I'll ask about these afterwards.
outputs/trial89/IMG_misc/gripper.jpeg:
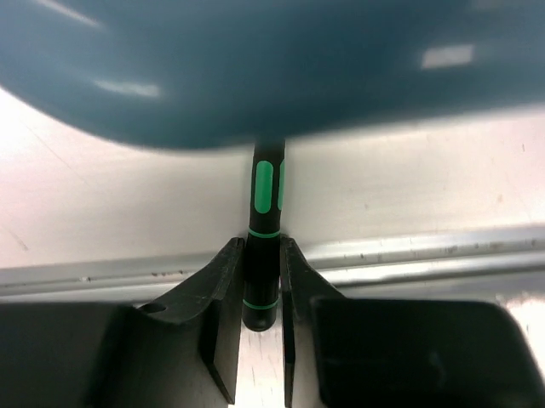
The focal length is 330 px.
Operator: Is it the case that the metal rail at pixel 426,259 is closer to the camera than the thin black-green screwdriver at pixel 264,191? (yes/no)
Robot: No
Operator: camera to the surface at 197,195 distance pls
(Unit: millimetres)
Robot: 143 mm
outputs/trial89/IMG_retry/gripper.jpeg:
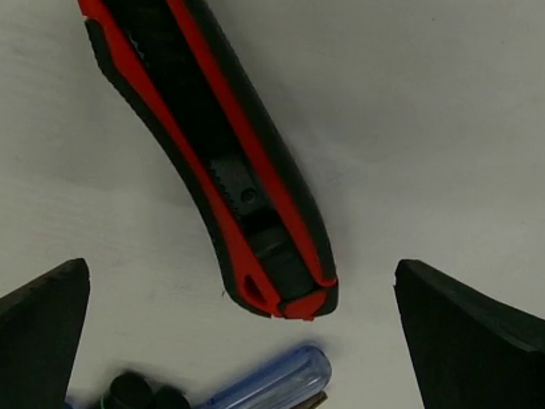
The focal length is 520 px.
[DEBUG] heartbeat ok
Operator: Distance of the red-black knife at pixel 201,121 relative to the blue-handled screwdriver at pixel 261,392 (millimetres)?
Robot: 137 mm
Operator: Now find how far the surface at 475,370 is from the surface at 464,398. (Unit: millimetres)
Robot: 10 mm
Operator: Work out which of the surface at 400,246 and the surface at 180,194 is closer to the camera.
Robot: The surface at 180,194
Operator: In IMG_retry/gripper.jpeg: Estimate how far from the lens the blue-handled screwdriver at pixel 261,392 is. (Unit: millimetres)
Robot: 230 mm
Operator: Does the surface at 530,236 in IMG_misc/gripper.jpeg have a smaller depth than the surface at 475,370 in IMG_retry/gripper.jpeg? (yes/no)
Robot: No
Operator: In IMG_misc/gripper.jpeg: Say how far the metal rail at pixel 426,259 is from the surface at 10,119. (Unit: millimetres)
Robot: 190 mm
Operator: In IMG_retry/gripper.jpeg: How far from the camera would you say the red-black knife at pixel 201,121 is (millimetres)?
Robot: 144 mm
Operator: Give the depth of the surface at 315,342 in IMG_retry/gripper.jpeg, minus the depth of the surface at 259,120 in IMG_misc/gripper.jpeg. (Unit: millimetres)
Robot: 105 mm
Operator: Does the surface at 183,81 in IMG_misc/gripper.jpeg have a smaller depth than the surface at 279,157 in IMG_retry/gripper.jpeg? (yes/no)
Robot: Yes
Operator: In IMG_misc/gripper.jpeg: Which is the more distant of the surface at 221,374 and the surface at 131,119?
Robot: The surface at 131,119
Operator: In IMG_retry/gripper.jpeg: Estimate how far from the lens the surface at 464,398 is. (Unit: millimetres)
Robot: 106 mm
